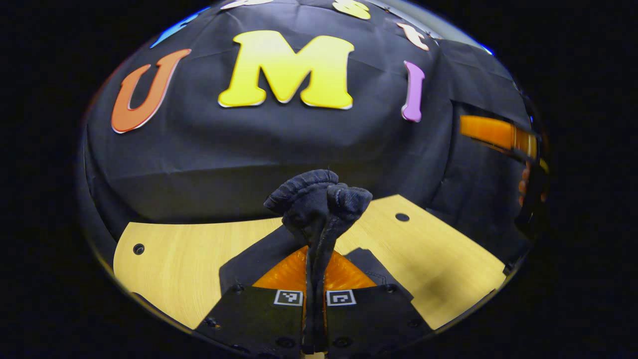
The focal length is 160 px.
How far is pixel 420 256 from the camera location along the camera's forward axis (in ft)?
0.932

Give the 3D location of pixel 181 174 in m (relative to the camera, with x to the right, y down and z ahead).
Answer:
(-0.320, -0.022, 0.271)

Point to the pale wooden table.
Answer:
(175, 259)

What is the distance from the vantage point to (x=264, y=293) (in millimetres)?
59

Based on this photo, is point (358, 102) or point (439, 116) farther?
point (439, 116)

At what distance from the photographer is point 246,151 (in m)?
0.320

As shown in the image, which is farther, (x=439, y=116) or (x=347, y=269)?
(x=439, y=116)

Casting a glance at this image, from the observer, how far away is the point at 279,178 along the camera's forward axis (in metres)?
0.376

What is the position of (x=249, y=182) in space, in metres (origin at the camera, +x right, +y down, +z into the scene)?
(-0.161, 0.000, 0.351)

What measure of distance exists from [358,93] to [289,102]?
0.193m

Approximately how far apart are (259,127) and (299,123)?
0.297 feet

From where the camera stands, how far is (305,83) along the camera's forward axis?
303 millimetres

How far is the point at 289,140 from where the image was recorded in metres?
0.347

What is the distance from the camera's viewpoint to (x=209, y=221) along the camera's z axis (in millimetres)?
351

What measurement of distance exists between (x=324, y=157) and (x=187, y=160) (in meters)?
0.338

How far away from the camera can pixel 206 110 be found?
0.251 m

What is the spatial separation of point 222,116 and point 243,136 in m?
0.075

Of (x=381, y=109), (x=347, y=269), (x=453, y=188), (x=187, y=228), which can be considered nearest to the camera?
(x=347, y=269)
